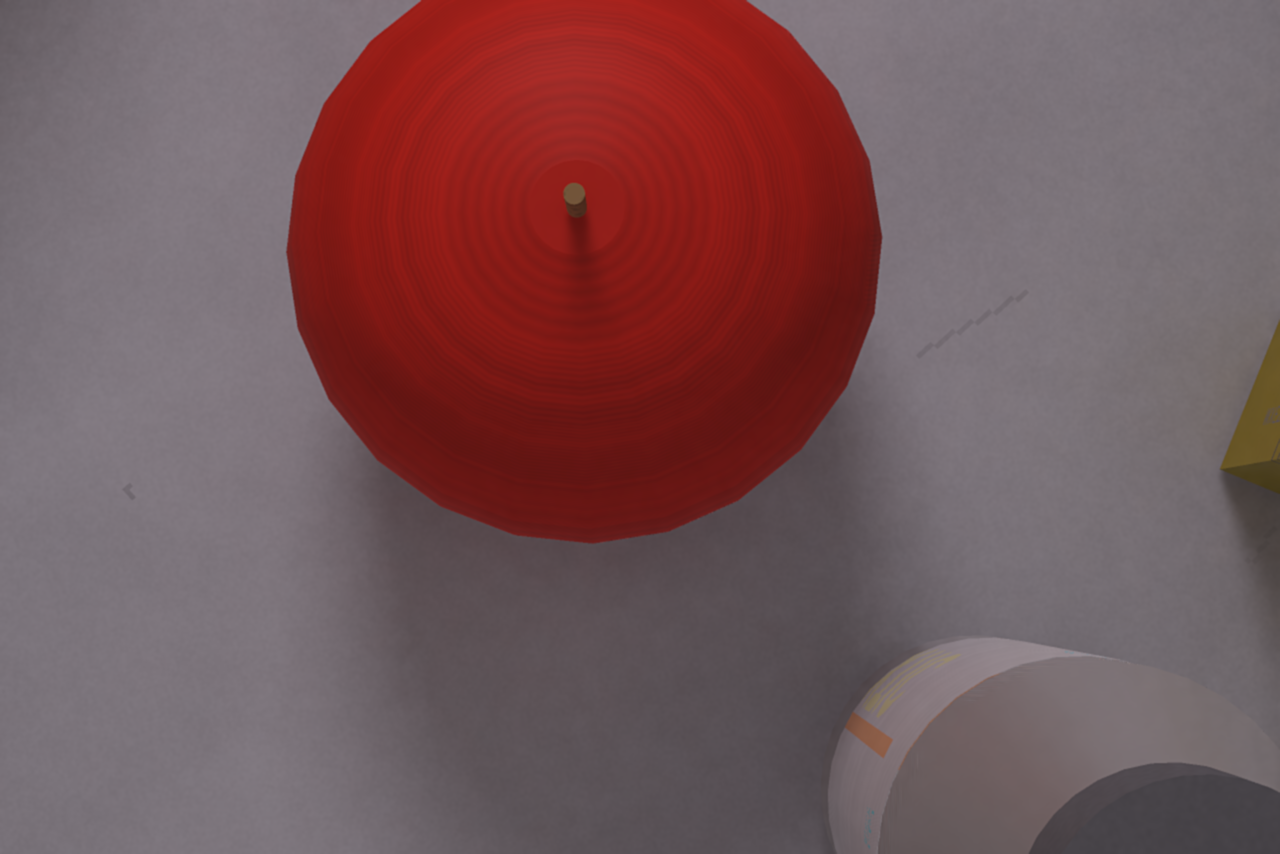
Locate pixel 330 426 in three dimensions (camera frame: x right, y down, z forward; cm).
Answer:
(-4.7, 0.0, 35.2)

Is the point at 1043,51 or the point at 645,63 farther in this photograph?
the point at 1043,51

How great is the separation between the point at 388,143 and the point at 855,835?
0.104 meters

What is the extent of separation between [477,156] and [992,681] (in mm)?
88

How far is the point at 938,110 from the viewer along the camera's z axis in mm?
355

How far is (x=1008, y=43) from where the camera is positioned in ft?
1.167

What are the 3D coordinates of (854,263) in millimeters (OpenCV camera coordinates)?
(28, -21, 298)

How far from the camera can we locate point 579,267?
0.280 meters

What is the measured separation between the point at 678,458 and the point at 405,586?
0.245 ft

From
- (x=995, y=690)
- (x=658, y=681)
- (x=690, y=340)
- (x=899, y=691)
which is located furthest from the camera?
(x=658, y=681)

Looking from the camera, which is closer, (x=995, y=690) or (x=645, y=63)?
(x=995, y=690)

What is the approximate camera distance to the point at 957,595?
350 millimetres

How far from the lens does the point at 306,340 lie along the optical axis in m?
0.308

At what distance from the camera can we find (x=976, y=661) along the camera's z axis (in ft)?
0.945

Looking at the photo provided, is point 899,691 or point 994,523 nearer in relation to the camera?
point 899,691

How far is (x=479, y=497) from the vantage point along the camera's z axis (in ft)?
0.981

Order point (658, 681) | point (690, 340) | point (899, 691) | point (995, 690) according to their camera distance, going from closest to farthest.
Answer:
point (995, 690) < point (690, 340) < point (899, 691) < point (658, 681)

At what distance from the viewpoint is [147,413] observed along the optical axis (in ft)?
1.157

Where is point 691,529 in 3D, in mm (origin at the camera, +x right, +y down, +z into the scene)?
(8, 16, 351)

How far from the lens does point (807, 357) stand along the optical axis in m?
0.294

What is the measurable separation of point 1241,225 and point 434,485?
0.442 ft

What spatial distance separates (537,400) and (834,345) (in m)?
0.041
